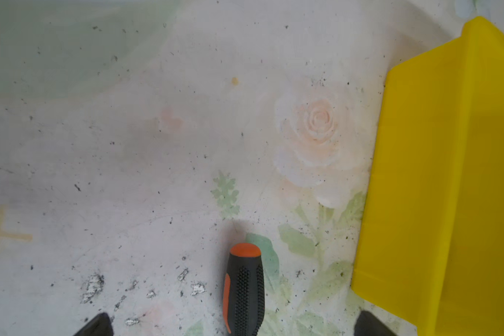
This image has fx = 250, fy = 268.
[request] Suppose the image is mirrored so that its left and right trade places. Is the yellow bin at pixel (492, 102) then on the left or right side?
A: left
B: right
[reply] A
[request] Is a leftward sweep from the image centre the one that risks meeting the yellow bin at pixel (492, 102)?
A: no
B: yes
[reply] A
